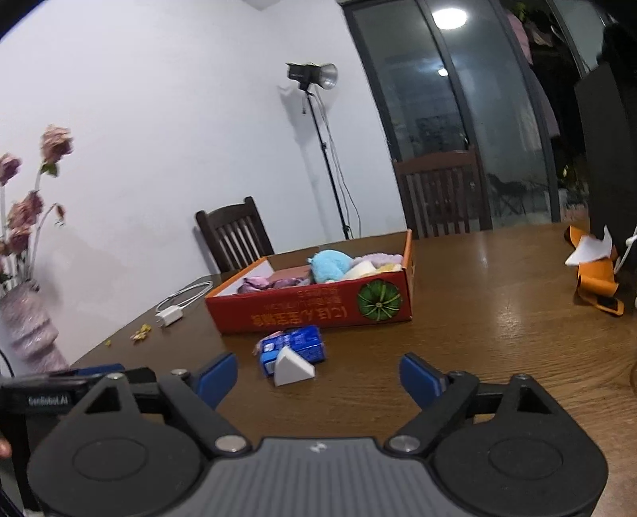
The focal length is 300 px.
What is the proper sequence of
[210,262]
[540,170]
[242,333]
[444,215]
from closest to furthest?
1. [242,333]
2. [210,262]
3. [444,215]
4. [540,170]

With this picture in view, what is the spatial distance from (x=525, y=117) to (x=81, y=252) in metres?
2.46

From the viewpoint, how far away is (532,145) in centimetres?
148.4

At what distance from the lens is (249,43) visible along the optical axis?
139.7 cm

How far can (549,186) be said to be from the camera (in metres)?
1.50

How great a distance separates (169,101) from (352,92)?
1.28m

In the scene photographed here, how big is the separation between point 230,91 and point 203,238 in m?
0.85

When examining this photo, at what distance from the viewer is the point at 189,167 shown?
1009mm

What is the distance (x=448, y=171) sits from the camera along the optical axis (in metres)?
1.16

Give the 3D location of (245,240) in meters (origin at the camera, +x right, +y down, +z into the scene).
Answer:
(-0.322, -0.202, 1.245)

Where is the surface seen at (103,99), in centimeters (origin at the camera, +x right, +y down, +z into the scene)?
(-70.6, -61.3, 61.7)

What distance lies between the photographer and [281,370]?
30.9 cm

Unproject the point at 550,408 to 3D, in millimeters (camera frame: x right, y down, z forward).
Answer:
(69, 36, 63)

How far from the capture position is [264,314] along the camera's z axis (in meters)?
0.43

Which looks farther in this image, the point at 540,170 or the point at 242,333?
the point at 540,170

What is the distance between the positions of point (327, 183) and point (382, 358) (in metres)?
1.87

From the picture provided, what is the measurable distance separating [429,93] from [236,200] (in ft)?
4.96

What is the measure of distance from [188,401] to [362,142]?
6.671 feet

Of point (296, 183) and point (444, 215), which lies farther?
point (296, 183)

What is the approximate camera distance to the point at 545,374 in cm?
20.0

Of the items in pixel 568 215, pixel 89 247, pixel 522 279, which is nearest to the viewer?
pixel 522 279

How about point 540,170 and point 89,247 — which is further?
point 540,170

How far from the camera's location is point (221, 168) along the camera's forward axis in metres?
1.19
